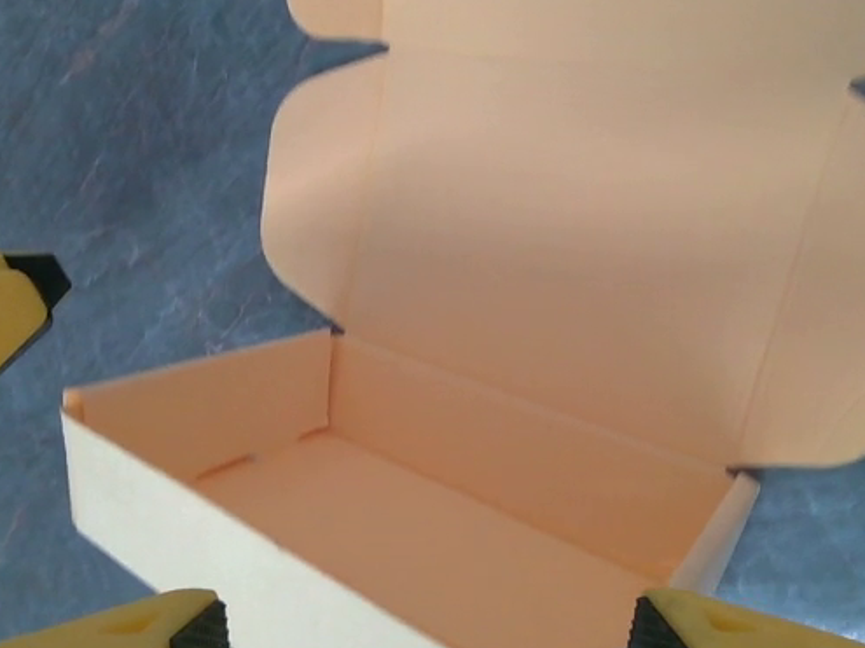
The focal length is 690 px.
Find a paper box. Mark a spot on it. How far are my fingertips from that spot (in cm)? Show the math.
Where the fingertips would meet: at (427, 618), depth ≈ 9.3 cm
Paper box: at (621, 252), depth ≈ 19.7 cm
Forward = object depth - fingertip depth = 19.7 - 9.3 = 10.4 cm
Right of the fingertips ≈ 5.6 cm
Down from the fingertips ≈ -6.7 cm
Straight-line distance = sqrt(forward^2 + right^2 + down^2) = sqrt(10.4^2 + 5.6^2 + (-6.7)^2) = 13.6 cm
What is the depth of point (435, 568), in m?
0.19
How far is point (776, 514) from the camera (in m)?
0.18
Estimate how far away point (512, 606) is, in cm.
17.9
